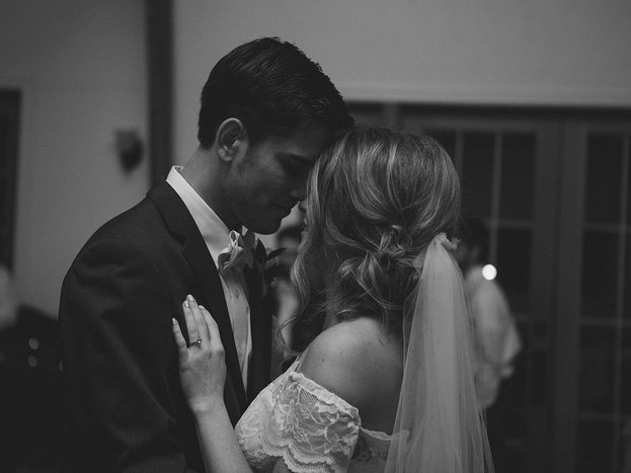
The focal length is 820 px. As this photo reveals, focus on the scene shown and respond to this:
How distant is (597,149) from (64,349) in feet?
13.3

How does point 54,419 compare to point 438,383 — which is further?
point 54,419

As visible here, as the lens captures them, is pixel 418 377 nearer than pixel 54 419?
Yes

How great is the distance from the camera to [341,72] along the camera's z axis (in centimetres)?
498

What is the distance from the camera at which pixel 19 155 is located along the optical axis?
17.7 feet

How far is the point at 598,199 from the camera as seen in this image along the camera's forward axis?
16.1ft

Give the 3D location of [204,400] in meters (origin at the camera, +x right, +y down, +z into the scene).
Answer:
(-0.22, 0.32, 1.59)

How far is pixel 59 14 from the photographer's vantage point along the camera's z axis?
536 cm

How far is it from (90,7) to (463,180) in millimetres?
2647

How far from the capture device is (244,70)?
1758mm

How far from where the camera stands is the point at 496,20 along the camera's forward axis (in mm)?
4828

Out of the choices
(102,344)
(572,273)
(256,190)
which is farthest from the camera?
(572,273)

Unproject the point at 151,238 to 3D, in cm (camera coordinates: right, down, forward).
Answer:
(-32, 0, 161)

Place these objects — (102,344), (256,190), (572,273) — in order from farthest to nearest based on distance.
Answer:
(572,273) > (256,190) > (102,344)

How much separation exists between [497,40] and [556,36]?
1.10ft

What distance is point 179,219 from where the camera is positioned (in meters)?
1.70

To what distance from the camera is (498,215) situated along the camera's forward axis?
4973mm

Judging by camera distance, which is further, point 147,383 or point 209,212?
point 209,212

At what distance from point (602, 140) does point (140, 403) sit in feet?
13.4

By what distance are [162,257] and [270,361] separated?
48 cm

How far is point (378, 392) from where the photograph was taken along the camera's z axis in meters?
1.59

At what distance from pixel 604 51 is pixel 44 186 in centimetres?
358

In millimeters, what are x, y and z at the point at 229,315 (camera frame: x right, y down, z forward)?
(-186, 171, 1780)
